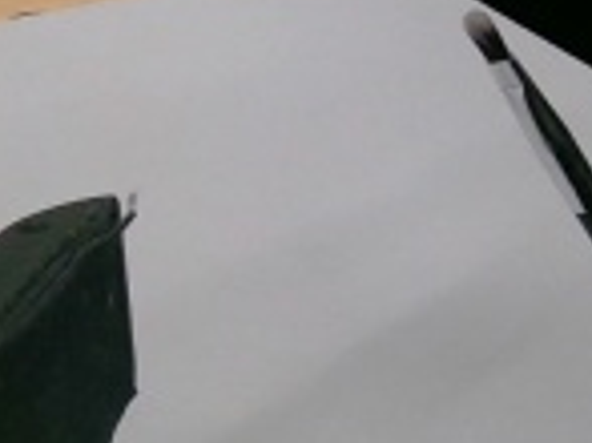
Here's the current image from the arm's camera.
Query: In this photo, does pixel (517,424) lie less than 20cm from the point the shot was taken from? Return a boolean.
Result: false
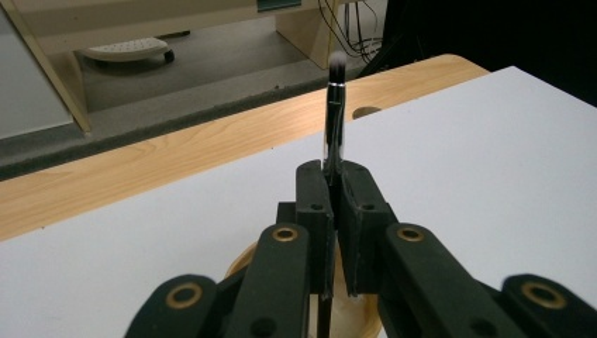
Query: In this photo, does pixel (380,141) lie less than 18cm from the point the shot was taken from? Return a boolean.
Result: false
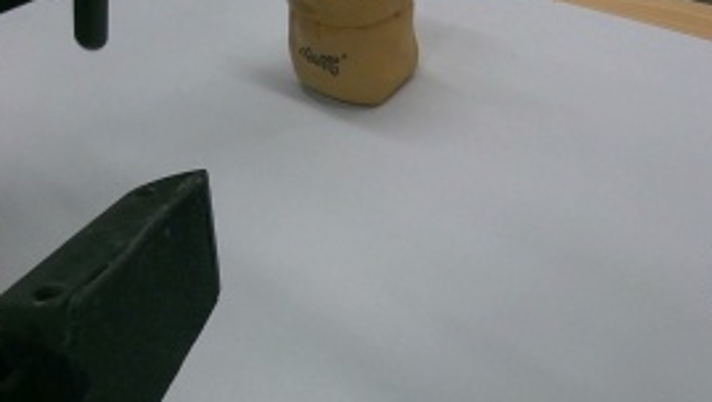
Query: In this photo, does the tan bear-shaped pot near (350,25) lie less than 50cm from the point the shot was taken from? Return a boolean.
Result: true
